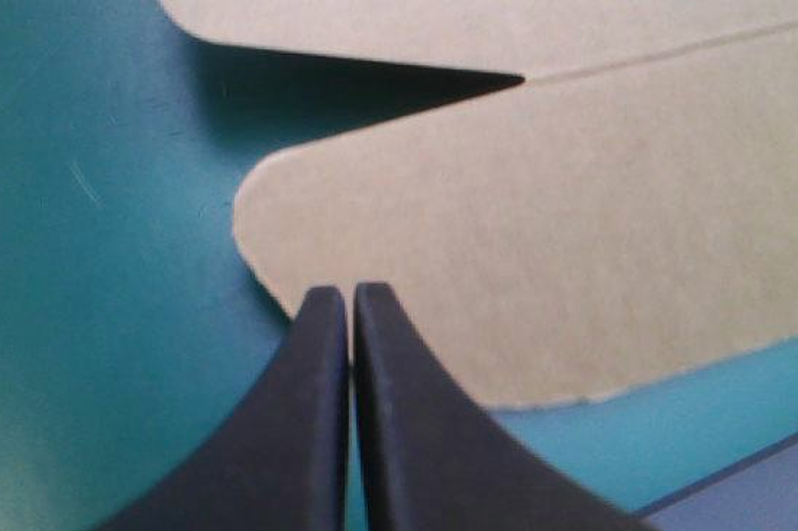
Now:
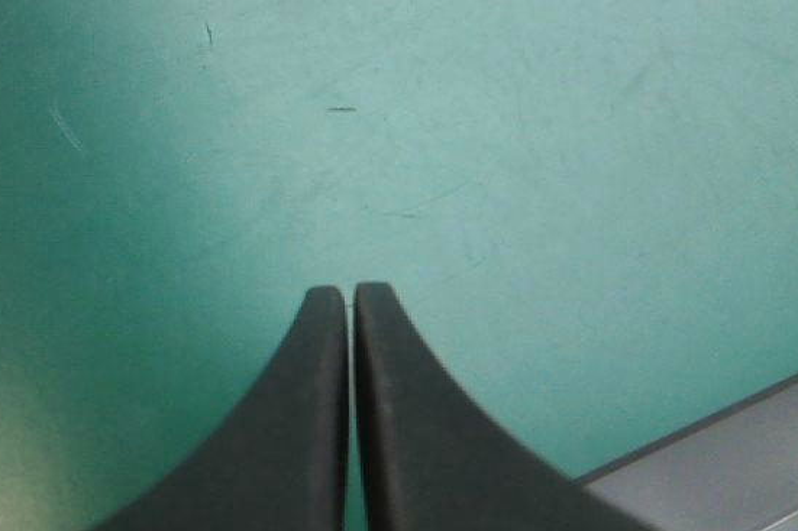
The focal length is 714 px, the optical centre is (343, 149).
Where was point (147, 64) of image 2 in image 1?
[163, 118]
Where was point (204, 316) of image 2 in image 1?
[214, 368]
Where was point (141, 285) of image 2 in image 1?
[152, 337]
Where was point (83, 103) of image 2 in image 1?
[100, 155]
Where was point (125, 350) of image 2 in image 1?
[134, 403]
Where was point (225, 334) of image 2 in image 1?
[234, 388]
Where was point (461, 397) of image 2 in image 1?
on the gripper
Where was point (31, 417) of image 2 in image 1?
[38, 470]
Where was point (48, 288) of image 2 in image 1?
[60, 339]
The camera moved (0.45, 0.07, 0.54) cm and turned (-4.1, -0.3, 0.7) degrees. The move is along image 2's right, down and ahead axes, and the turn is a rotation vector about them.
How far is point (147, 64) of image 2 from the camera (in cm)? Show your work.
In image 1: (163, 118)
Lens distortion: small
With the camera's turn undone = (163, 118) rotated by (4.1, 0.3, -0.7) degrees = (165, 69)
Disparity in x = 165 − 147 = 18 px
Pixels from centre = 165 − 343 = -178 px
Depth = (focal length × move right − pixels from centre × move ahead) / disparity = (714 × 0.45 − (-178) × 0.54) / 18 = (321.3 − (-96.12)) / 18 = 417.42 / 18 = 23.2 cm
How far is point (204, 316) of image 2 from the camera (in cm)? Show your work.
In image 1: (214, 368)
Lens distortion: small
With the camera's turn undone = (214, 368) rotated by (4.1, 0.3, -0.7) degrees = (223, 315)
Disparity in x = 223 − 204 = 19 px
Pixels from centre = 223 − 343 = -120 px
Depth = (focal length × move right − pixels from centre × move ahead) / disparity = (714 × 0.45 − (-120) × 0.54) / 19 = (321.3 − (-64.8)) / 19 = 386.1 / 19 = 20.3 cm
